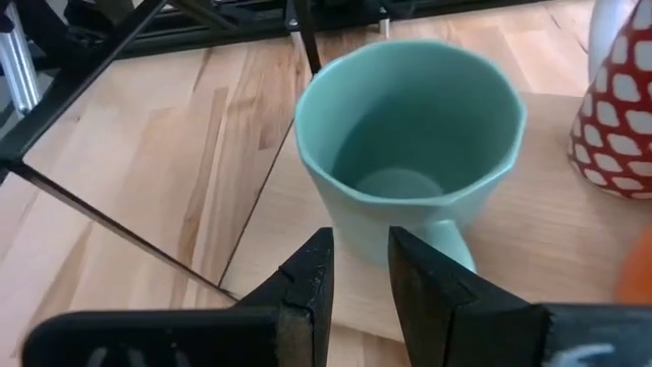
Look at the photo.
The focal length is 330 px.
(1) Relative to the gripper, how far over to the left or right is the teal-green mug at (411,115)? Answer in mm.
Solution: That's 31 mm right.
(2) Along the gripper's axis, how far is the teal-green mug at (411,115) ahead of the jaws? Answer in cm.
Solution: That'd be 8.3 cm.
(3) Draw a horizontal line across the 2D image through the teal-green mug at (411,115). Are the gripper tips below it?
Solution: Yes.
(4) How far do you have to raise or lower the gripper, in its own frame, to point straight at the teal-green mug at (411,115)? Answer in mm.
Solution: You'd move 28 mm up.
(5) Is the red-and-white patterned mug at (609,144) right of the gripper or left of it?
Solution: right
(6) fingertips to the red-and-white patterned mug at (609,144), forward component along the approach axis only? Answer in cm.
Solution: It's 7.8 cm.
